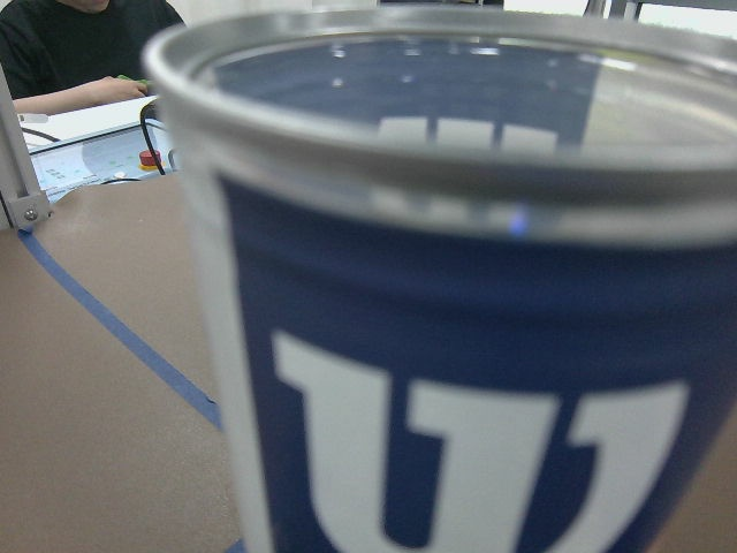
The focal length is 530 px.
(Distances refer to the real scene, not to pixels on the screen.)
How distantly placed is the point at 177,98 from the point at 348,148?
0.052 meters

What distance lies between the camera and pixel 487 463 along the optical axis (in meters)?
0.120

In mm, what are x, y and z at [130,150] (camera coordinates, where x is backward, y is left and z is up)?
(-837, 373, 201)

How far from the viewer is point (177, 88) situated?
0.132 m

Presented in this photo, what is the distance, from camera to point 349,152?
4.25 inches

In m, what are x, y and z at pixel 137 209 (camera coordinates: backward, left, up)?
(-0.496, 0.214, 0.065)

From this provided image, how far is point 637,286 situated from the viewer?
11.7 centimetres

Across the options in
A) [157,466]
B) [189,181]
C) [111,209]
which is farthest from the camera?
[111,209]

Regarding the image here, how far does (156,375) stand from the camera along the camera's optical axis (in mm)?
316

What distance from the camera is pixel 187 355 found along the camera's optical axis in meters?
0.331

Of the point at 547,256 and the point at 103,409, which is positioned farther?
the point at 103,409

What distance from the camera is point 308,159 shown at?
0.111 m

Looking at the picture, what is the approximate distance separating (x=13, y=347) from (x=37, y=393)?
0.052 m

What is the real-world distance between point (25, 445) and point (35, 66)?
132.2 centimetres

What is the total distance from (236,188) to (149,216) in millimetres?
405

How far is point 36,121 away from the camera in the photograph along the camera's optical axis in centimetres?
101.1

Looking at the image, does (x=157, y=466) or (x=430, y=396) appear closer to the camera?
(x=430, y=396)

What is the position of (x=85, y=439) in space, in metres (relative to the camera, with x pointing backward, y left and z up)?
(-0.276, 0.146, -0.083)

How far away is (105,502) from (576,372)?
0.743ft

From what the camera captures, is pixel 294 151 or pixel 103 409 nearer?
pixel 294 151

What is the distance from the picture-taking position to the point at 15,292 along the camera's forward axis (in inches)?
15.06

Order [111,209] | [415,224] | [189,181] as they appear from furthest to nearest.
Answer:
[111,209]
[189,181]
[415,224]

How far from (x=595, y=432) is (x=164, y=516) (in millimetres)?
198
